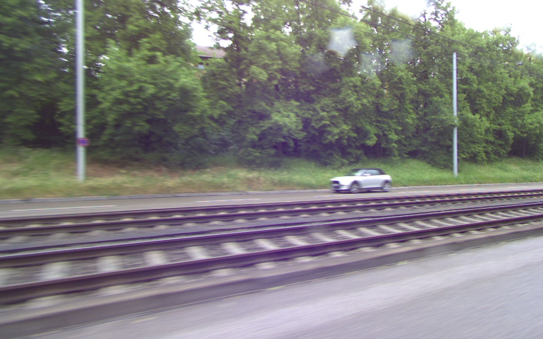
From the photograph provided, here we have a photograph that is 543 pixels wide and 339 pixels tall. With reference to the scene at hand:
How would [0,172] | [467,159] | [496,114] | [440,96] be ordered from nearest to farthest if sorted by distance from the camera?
[0,172], [440,96], [467,159], [496,114]

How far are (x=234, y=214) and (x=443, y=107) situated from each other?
88.3 feet

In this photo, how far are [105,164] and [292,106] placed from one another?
1147 cm

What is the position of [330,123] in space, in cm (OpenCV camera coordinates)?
(433, -322, 2431)

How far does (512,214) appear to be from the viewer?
9937 millimetres

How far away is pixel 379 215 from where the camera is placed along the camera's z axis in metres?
9.32

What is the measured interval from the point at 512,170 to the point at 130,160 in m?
36.7

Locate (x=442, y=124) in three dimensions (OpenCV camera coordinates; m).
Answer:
(16.50, -4.15, 31.38)

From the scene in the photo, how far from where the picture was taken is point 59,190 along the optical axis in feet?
50.1

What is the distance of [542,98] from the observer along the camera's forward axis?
4434 centimetres

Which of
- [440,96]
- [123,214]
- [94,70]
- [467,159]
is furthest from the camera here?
[467,159]

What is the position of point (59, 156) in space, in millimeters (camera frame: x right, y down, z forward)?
(-10969, -682, 18161)

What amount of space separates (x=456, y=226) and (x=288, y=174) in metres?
14.0

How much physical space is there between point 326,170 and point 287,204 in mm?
12651

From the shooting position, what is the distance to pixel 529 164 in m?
37.7

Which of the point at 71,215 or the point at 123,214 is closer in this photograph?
the point at 71,215

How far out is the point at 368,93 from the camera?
25.6 m

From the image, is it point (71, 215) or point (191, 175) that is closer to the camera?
point (71, 215)

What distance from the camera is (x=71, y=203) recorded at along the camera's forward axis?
13.1m

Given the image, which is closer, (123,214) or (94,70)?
(123,214)

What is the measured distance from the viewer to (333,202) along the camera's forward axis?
39.8ft

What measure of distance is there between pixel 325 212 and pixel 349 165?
1691 centimetres

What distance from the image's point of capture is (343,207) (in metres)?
10.6
